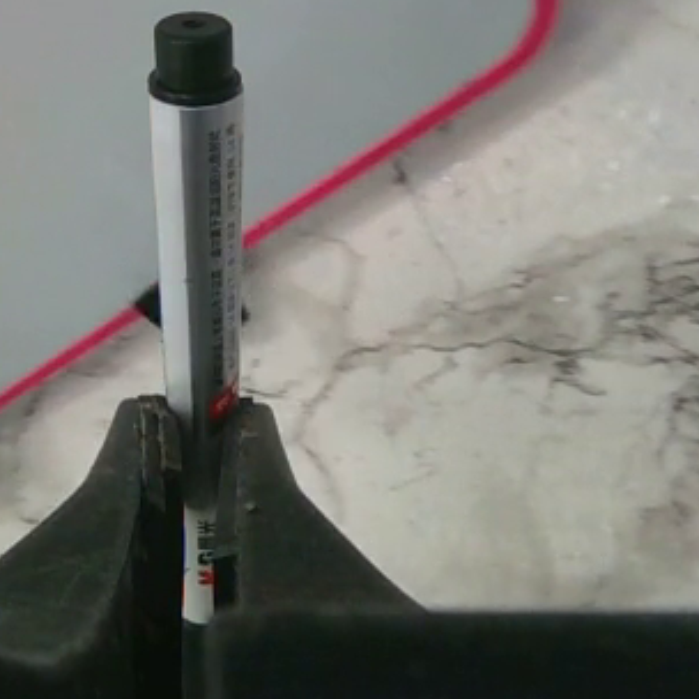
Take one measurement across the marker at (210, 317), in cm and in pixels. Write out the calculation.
True size ≈ 1.0 cm
Opposite edges: (163, 320), (241, 316)
Apparent size = √((241 - 163)² + (320 - 316)²) = 78 px
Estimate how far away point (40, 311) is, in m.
0.325
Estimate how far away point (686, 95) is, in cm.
24.4
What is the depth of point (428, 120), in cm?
25.6
